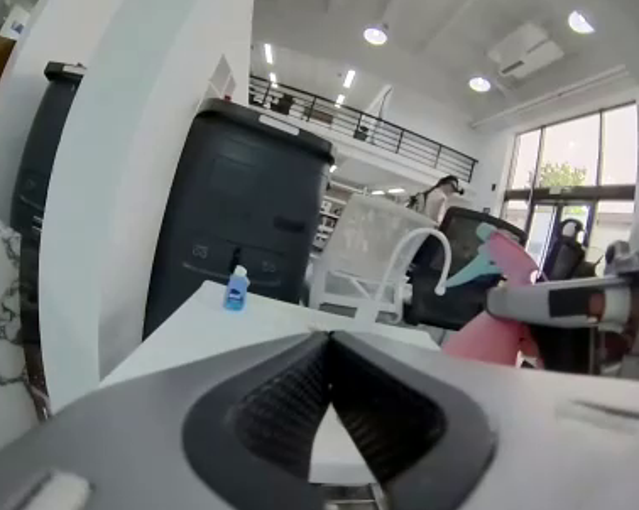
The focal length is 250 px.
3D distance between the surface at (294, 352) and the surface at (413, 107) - 719.5 cm.
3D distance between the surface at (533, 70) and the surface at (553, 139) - 163.8 cm.
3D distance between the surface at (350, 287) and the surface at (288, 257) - 38.3 cm.
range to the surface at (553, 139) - 405.5 cm.
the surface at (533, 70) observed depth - 344.7 cm.
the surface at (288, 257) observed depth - 89.8 cm.
